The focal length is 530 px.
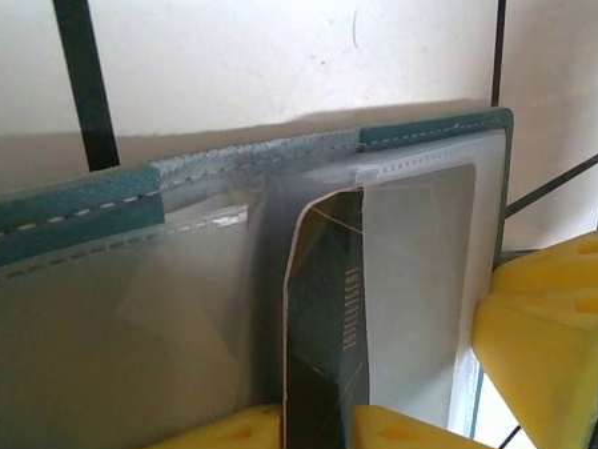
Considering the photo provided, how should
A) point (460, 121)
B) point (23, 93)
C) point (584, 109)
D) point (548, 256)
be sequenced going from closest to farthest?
1. point (23, 93)
2. point (460, 121)
3. point (548, 256)
4. point (584, 109)

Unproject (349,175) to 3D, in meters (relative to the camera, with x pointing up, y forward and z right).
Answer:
(0.008, 0.084, 0.008)

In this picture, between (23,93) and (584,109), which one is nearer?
(23,93)

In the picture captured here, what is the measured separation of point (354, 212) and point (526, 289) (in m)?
0.073

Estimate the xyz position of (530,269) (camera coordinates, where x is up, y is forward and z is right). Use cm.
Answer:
(-1.2, 13.7, 6.1)

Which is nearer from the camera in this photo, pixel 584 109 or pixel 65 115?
pixel 65 115

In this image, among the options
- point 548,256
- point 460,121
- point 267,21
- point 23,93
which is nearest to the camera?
point 23,93

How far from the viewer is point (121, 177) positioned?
65 millimetres

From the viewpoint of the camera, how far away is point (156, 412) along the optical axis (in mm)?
75

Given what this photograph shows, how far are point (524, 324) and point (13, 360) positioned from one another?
100 millimetres

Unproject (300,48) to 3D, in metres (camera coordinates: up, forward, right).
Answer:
(0.028, 0.084, 0.000)

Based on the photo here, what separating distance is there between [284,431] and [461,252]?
59 millimetres

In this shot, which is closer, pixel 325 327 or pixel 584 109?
pixel 325 327

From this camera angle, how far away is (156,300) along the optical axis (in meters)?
0.071

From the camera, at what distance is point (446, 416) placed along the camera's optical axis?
0.134m

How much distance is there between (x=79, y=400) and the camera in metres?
0.067

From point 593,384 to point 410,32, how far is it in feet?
0.249

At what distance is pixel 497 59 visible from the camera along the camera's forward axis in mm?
127

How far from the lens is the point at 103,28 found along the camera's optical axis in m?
0.062

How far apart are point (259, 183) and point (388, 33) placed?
0.041 m

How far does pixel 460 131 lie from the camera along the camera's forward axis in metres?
0.117

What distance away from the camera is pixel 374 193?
0.089m

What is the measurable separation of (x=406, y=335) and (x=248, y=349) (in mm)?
38
